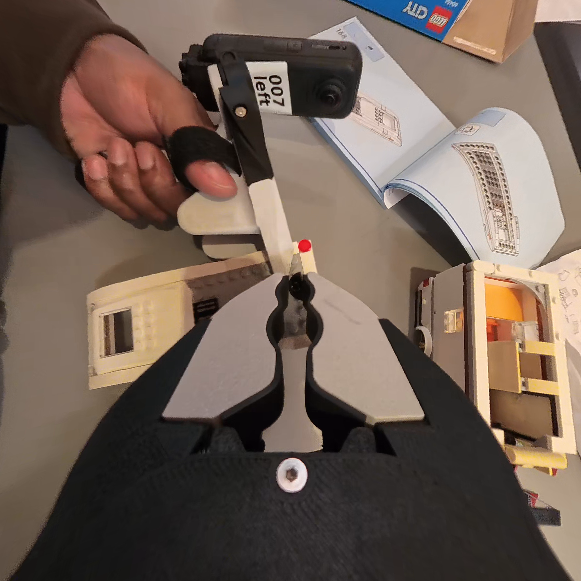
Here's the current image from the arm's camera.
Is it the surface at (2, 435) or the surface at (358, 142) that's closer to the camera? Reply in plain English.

The surface at (2, 435) is in front.

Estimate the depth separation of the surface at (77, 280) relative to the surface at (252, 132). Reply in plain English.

Just about 2.7 in.

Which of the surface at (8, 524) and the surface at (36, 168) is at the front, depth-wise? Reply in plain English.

the surface at (8, 524)

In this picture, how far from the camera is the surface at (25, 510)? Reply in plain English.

Maybe 6.8 in.

